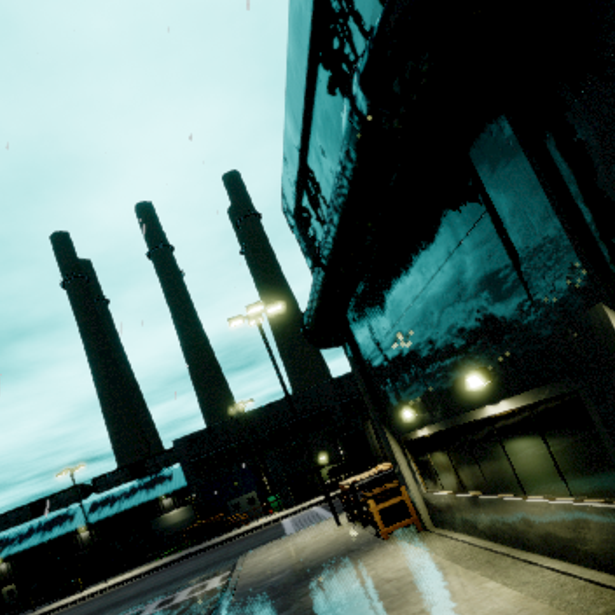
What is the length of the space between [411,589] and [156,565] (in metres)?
37.0

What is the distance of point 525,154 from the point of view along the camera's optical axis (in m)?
6.09

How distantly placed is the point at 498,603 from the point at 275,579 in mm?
9939

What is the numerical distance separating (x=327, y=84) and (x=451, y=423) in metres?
7.10

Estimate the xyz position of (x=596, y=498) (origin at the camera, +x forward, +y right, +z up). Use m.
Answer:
(7.32, 3.79, -2.57)

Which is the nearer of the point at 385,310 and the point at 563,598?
the point at 563,598

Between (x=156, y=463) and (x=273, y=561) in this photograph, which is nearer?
(x=273, y=561)

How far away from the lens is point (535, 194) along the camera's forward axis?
612cm

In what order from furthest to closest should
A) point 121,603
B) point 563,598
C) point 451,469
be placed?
point 121,603 > point 451,469 > point 563,598

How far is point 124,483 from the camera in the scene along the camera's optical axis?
61.9 metres

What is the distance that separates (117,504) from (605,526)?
56041 millimetres

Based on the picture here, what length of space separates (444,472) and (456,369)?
13.7ft

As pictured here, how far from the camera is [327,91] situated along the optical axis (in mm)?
11572

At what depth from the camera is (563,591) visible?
24.8ft

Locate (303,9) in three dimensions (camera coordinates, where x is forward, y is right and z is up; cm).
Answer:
(1080, -13, 522)

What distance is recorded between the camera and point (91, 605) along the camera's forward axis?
31962 mm

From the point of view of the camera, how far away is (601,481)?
7143mm

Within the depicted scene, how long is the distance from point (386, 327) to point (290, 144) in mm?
5422

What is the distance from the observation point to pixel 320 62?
11.4m

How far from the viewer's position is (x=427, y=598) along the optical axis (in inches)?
351

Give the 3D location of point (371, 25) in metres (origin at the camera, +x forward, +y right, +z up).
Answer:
(8.96, 0.91, 4.09)

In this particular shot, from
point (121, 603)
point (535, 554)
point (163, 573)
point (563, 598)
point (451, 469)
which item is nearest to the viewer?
point (563, 598)

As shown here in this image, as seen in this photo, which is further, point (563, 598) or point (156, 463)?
point (156, 463)
